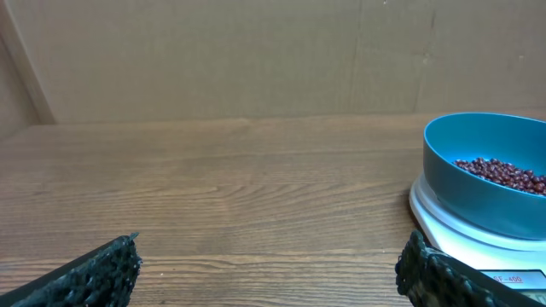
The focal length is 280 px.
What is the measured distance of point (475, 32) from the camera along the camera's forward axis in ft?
1.750

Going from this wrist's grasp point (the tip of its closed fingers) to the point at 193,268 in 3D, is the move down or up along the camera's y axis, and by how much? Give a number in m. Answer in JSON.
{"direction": "down", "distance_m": 0.082}

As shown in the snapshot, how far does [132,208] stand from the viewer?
363 mm

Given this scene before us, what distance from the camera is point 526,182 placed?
0.937 feet

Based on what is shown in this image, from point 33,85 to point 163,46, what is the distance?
299 millimetres

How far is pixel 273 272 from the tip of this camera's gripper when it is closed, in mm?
196

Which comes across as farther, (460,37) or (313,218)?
(460,37)

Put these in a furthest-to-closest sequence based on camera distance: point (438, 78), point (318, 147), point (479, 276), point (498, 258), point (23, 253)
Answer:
point (438, 78)
point (318, 147)
point (23, 253)
point (498, 258)
point (479, 276)

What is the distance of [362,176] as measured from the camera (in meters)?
0.405

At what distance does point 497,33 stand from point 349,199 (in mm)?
480

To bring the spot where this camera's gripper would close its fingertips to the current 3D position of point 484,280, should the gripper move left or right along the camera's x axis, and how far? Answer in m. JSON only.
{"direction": "right", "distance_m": 0.051}

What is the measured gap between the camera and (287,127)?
55.7 centimetres

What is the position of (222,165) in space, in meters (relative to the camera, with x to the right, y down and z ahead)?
(-0.083, 0.018, 0.443)

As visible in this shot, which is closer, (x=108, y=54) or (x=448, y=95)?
(x=108, y=54)

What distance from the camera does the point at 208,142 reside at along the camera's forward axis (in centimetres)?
51.3

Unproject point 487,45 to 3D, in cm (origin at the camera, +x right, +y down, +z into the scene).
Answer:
(42.4, -21.7, 54.5)

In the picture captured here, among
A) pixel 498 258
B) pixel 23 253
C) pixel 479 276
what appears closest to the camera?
pixel 479 276

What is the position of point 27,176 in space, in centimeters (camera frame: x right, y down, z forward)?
(-39.5, 3.5, 43.9)

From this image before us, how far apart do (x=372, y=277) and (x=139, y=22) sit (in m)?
0.567

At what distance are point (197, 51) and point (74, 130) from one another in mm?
318

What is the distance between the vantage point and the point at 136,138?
0.543 metres

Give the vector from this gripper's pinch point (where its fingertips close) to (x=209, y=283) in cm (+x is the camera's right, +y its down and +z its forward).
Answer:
(-6.1, 9.0, 16.9)

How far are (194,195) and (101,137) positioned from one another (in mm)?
307

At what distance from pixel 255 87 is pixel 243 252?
1.246 ft

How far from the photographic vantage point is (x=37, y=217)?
35.4 cm

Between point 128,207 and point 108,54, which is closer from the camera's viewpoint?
point 128,207

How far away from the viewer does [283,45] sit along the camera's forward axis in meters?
0.543
